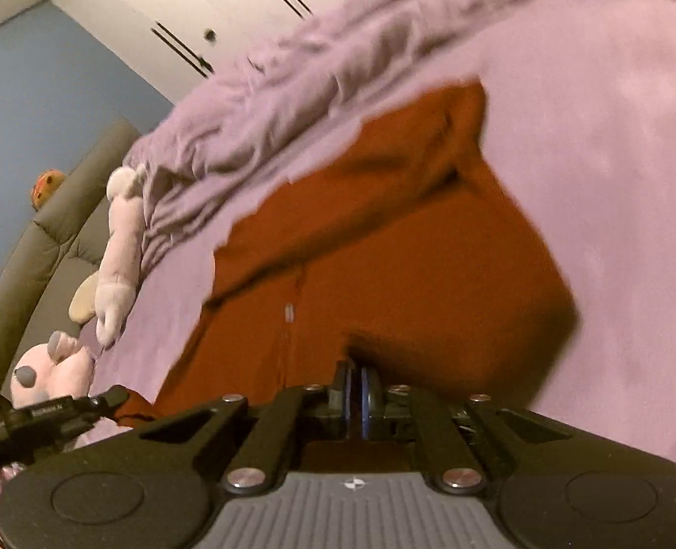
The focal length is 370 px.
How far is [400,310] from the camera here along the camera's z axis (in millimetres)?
255

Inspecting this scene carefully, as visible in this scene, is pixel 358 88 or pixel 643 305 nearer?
pixel 643 305

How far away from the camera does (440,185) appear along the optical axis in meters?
0.310

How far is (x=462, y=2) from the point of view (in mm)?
488

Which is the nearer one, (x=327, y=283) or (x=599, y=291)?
(x=599, y=291)

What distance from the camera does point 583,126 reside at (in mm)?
234

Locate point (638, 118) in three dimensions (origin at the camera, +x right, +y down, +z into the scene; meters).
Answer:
(0.229, -0.123, 0.191)

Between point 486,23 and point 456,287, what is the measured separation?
528 millimetres

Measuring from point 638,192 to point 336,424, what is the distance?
225mm

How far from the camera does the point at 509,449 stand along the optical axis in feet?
0.198

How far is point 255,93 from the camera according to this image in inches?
32.45

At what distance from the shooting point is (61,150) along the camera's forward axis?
168.1cm

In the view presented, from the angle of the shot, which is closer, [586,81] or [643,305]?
[643,305]

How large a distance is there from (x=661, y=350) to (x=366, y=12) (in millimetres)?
769

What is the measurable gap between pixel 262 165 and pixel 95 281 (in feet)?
3.216

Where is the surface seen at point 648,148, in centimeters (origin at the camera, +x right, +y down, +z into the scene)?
(21.4, -9.1, 17.4)

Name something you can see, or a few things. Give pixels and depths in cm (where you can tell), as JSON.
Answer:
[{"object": "sleeve", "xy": [427, 149], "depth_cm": 34.7}, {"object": "grey headboard", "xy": [39, 249]}, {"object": "pale stuffed toy", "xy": [117, 256], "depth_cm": 100.0}]

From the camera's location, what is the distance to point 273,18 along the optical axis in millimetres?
1844
